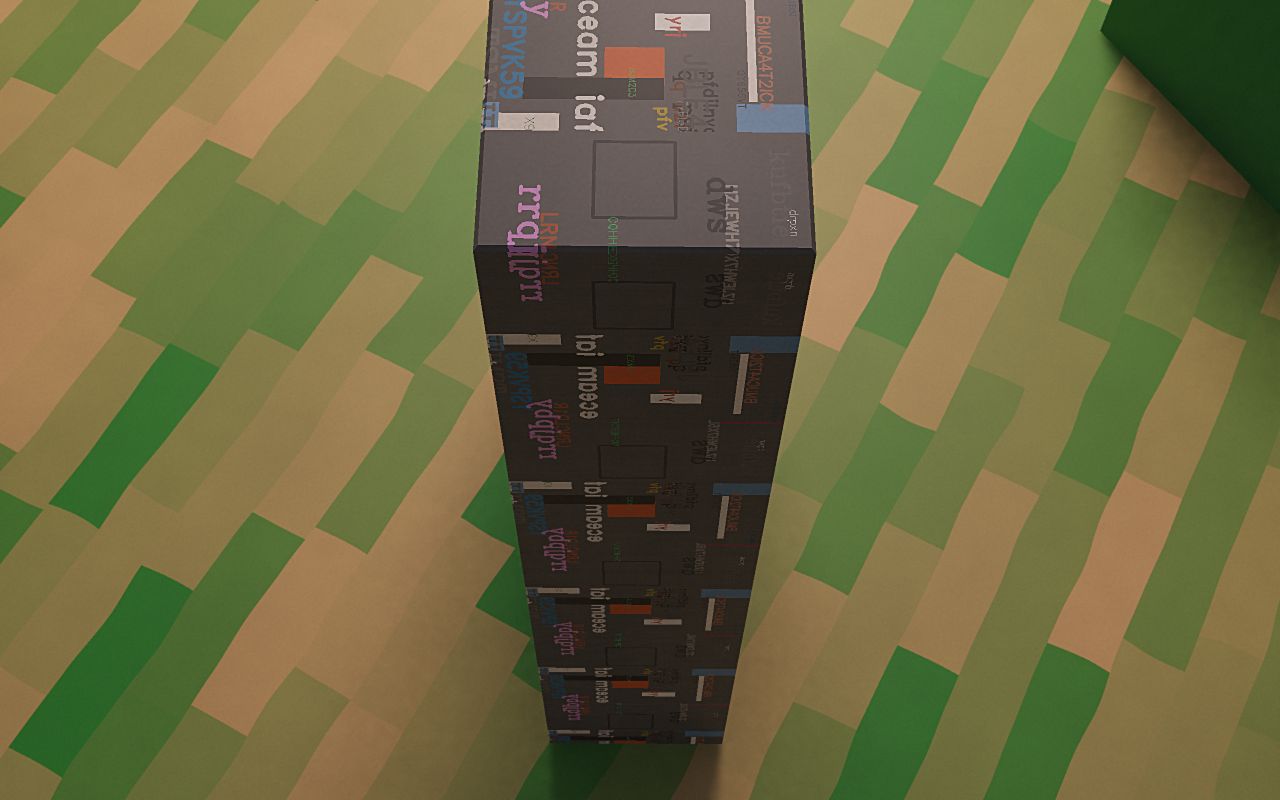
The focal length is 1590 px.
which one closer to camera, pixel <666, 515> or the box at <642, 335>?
the box at <642, 335>

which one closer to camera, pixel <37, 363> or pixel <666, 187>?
pixel <666, 187>

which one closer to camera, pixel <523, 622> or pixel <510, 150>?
pixel <510, 150>

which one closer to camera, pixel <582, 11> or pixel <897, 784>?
pixel <582, 11>

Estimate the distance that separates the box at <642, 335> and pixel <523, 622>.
about 26.8 centimetres

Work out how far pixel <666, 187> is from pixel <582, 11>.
about 4.0 centimetres

